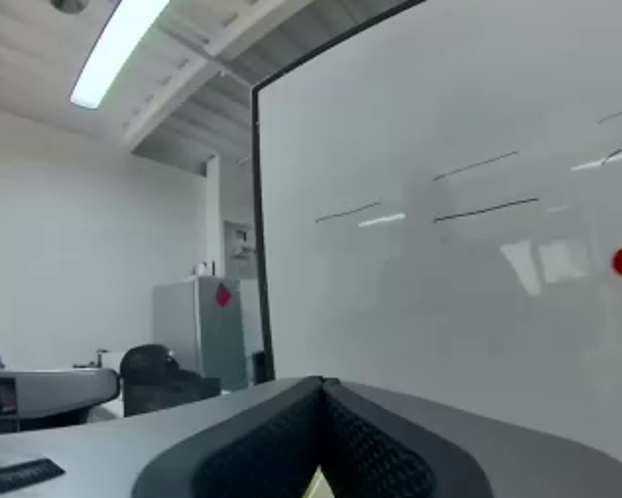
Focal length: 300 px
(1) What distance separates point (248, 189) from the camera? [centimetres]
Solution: 360.8 centimetres
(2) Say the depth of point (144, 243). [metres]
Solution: 2.752 metres
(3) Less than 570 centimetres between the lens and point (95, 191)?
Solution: Yes
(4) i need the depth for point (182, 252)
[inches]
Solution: 119.8 inches
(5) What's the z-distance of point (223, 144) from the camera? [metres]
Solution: 3.208 metres
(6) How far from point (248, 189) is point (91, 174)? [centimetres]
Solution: 177.1 centimetres
